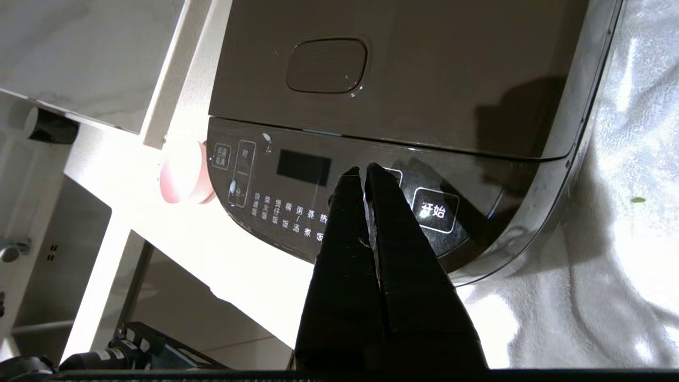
(1) farther from camera: the spot at 245,138 than the spot at 497,76? Write 1 for yes and 0 for no.
Solution: 1
(2) What's the depth of the spot at 531,81 in this frame? Report lengths in centimeters. Roughly is fine.
Solution: 14 cm.
(3) Determine the distance from the spot at 531,81 to the spot at 644,100. Report lengths in centimeters. Roughly is fine.
Solution: 20 cm.
(4) Find the distance between the spot at 324,93 and the camera. Report lengths in centimeters. Roughly is fine.
Solution: 20 cm.
(5) What is the depth value of the spot at 531,34? Report lengths in centimeters. Roughly is fine.
Solution: 15 cm.
(6) In this picture, how far from the camera is the spot at 112,26? Report lengths in centimeters. Roughly is fine.
Solution: 60 cm.
